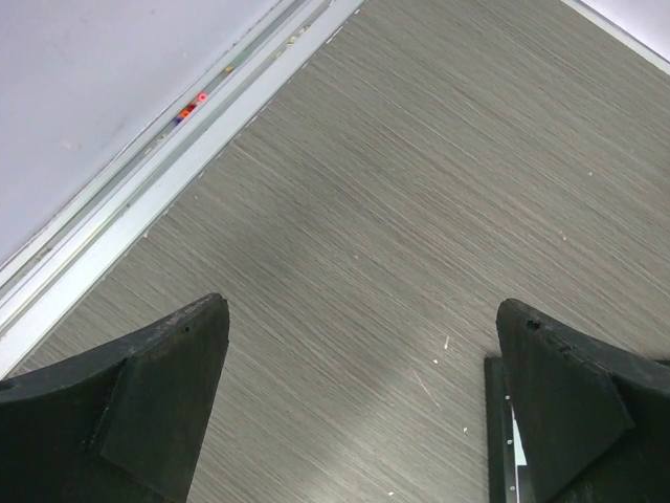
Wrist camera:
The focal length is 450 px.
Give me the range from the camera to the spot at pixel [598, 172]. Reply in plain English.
Maybe 0.40 m.

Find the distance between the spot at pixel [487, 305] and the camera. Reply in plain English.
0.37 m, roughly.

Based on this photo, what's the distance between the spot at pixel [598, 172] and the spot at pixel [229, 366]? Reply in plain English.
Estimated: 0.37 m.

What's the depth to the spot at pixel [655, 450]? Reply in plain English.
0.06 m, roughly.

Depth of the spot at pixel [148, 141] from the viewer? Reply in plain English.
Maybe 0.43 m.

